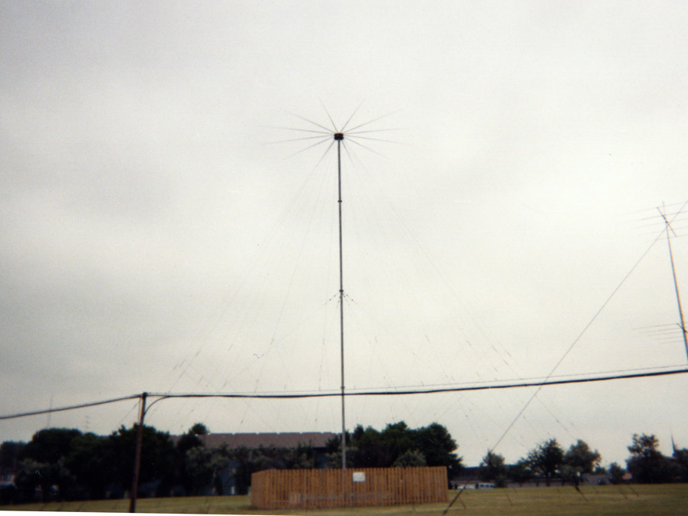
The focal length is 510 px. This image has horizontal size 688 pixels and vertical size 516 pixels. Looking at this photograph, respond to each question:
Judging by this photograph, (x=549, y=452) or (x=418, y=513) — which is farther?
(x=549, y=452)

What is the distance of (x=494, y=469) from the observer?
119 feet

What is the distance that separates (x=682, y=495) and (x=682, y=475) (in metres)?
23.1

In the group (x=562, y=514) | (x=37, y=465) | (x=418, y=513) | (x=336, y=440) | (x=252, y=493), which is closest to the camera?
(x=562, y=514)

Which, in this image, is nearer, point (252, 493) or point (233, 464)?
point (252, 493)

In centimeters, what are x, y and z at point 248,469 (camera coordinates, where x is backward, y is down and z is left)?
(-4532, 1898, 854)

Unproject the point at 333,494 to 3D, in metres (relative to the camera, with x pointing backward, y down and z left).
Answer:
(-23.12, 10.84, 0.49)

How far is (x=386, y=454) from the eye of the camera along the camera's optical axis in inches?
1765

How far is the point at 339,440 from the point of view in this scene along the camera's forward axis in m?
51.6

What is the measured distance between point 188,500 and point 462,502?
59.8ft

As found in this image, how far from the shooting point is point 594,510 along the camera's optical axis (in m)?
18.0

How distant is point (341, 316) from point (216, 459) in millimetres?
27306

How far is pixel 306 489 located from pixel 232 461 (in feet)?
86.3

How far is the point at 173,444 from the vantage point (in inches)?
1724

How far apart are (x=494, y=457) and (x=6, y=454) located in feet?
104

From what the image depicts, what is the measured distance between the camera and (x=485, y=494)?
99.3 ft

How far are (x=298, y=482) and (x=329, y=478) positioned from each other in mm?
1696

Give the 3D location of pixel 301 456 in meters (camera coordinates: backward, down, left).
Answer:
(-44.75, 17.59, 3.70)

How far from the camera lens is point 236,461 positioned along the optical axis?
154ft

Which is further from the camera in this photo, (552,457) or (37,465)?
(552,457)

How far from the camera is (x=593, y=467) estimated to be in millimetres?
54144

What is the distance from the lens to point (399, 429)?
183 feet

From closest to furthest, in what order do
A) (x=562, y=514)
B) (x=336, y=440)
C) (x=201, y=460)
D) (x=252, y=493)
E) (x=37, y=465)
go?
(x=562, y=514)
(x=252, y=493)
(x=37, y=465)
(x=201, y=460)
(x=336, y=440)
